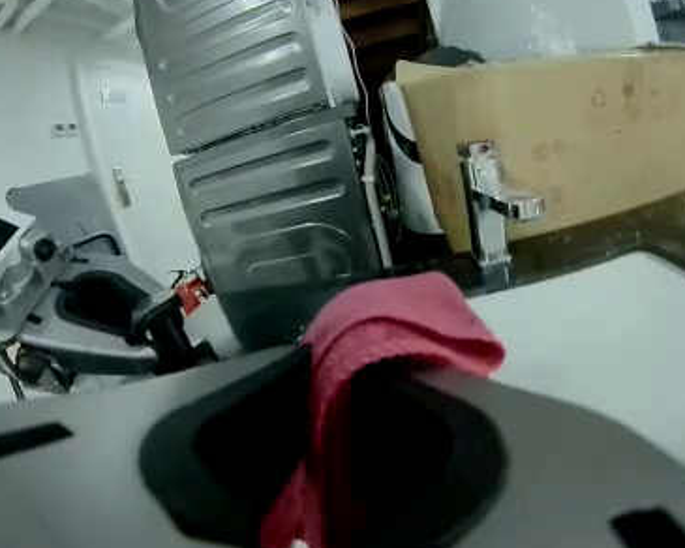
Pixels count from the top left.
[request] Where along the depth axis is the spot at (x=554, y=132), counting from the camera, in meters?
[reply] 0.321 m.
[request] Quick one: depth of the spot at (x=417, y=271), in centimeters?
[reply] 42.3 cm.
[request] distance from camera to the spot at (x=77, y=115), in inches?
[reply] 54.8 in.
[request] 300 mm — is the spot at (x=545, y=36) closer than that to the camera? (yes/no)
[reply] No.
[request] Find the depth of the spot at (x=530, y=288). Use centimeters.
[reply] 32.0 cm.
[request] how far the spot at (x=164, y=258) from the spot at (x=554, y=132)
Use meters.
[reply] 2.718 m.
